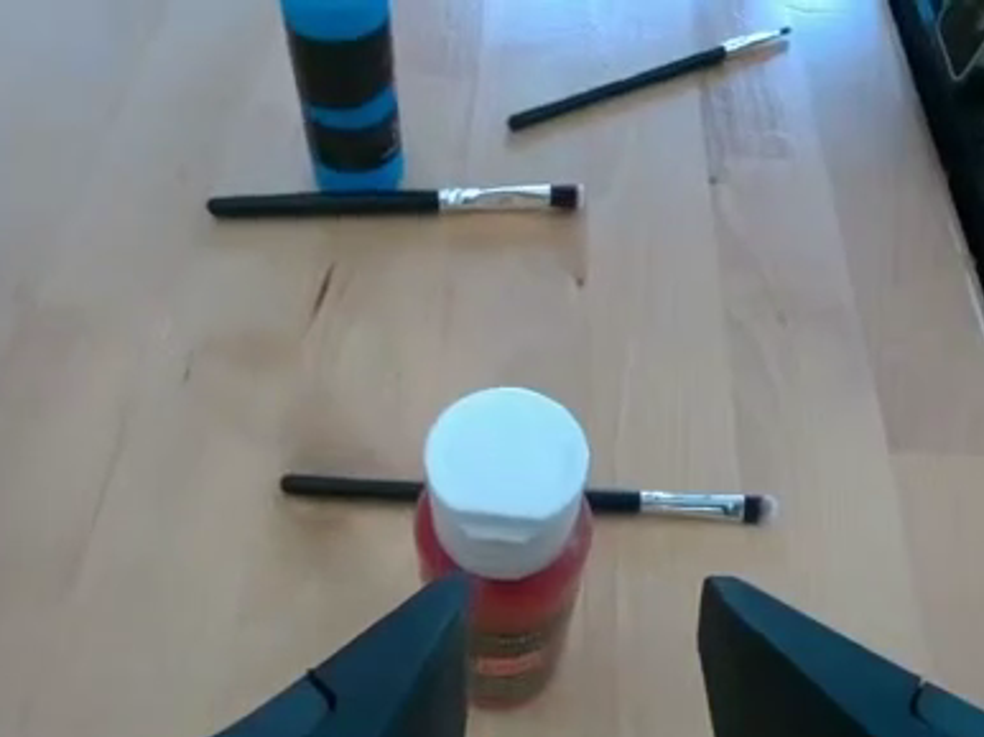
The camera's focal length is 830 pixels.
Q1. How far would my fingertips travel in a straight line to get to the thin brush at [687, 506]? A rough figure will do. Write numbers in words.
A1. one hundred thirty-eight millimetres

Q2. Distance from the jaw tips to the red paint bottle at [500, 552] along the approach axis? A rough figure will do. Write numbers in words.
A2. twenty-seven millimetres

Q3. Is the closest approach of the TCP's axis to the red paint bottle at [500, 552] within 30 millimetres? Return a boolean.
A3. true

